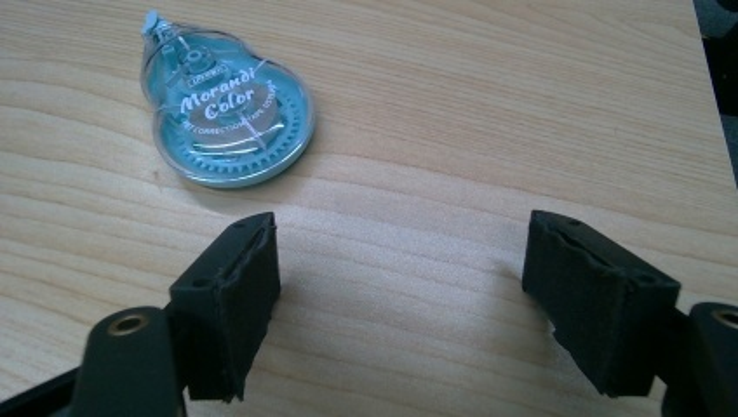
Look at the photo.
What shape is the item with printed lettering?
It has a rounded body that narrows to a small tip, like a teardrop or gourd.
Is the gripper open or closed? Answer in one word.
Open
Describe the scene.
A blue-green correction tape dispenser with a clear cover lies on a light wood-grain surface. Two black gripper fingers reach in from the lower left and lower right, with nothing between them.
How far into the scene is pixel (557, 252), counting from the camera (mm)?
79mm
